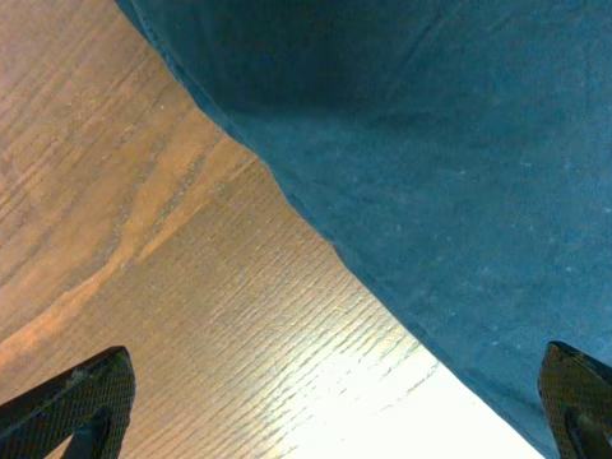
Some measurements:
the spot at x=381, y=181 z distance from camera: 0.227 metres
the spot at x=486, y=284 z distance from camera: 0.225 metres
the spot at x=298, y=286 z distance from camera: 0.248 metres
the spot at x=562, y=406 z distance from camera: 0.079 metres
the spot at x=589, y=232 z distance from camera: 0.214 metres
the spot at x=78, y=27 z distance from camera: 0.253 metres
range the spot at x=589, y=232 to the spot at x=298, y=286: 0.165 metres
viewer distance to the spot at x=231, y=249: 0.252 metres
